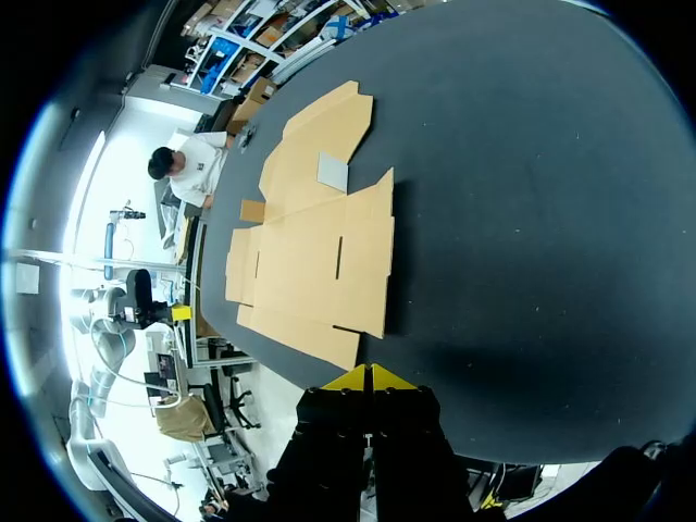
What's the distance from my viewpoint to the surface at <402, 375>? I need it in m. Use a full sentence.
The surface at <402, 375> has a depth from the camera of 0.179 m.
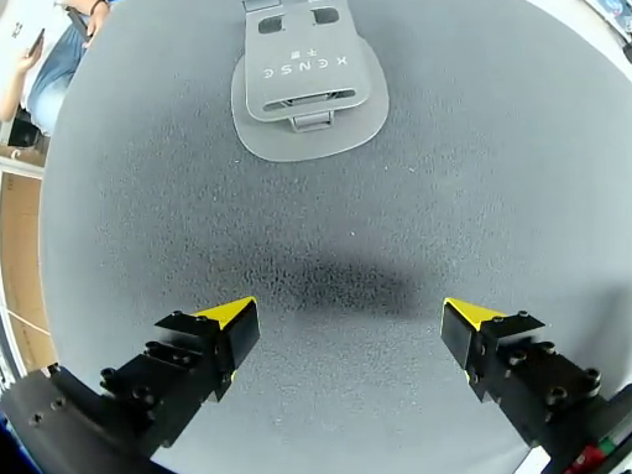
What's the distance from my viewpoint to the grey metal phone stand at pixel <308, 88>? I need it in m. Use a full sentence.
The grey metal phone stand at pixel <308, 88> has a depth from the camera of 0.104 m.
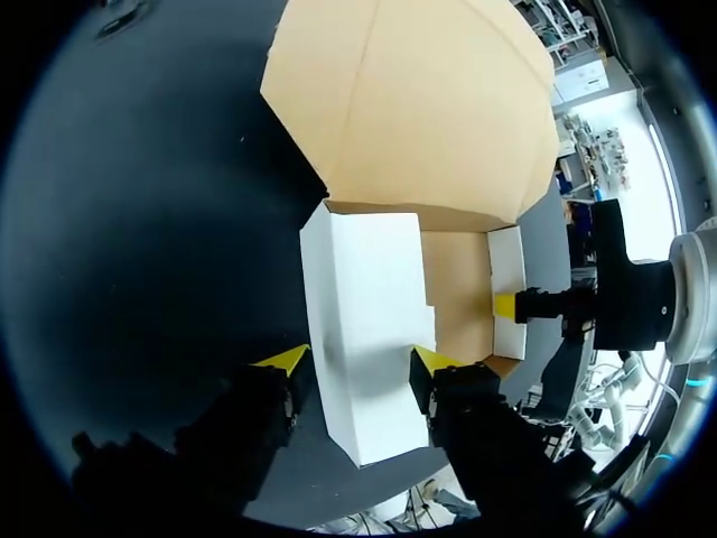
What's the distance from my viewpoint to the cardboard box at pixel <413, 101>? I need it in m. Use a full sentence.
The cardboard box at pixel <413, 101> has a depth from the camera of 0.093 m.
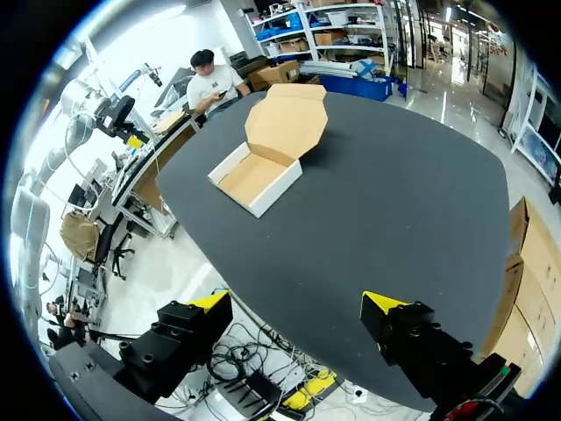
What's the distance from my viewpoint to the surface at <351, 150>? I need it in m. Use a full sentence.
The surface at <351, 150> has a depth from the camera of 0.400 m.
